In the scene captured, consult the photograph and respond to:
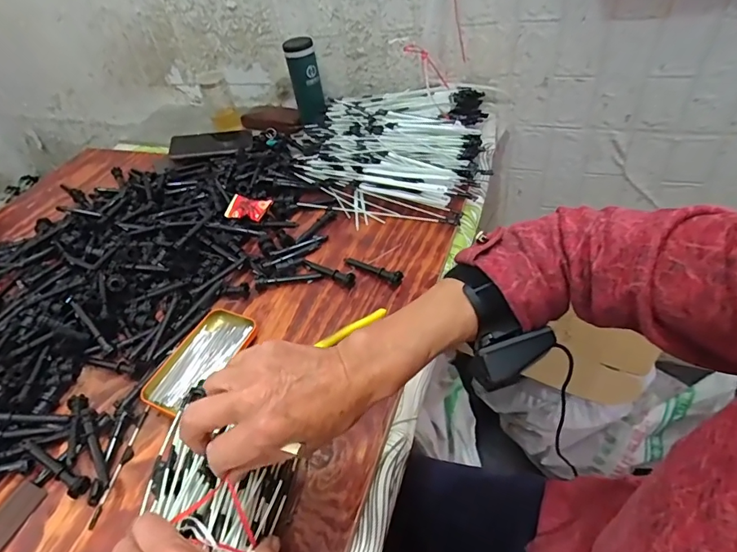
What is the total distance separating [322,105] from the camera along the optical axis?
0.952 m

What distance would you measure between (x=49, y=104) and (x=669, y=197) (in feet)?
6.125

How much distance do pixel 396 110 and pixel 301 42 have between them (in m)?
0.243

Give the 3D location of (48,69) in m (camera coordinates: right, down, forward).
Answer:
(-1.008, -0.651, 1.374)

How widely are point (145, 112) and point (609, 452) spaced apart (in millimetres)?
1527

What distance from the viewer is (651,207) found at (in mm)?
1102

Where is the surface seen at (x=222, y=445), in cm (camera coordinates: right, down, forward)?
(-10.1, 11.6, 30.8)

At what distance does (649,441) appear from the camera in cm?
103.6

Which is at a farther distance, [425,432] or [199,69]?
[199,69]

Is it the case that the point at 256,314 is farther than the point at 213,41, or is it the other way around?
the point at 213,41

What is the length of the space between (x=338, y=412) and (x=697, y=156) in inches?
40.15

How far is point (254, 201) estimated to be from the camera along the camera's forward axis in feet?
2.441

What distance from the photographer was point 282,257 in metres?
0.665

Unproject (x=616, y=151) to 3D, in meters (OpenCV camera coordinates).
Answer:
(0.541, -0.273, 0.999)

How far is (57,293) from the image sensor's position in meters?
0.665

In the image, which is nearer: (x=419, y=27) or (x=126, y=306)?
(x=126, y=306)

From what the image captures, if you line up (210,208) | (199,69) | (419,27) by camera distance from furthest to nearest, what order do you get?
1. (199,69)
2. (419,27)
3. (210,208)

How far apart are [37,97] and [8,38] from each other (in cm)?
18.9

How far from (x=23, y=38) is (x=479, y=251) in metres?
1.646

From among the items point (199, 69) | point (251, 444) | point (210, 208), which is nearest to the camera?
point (251, 444)

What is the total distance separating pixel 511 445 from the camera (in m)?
1.206

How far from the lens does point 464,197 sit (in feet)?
2.437

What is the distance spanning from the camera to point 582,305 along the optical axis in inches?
14.43
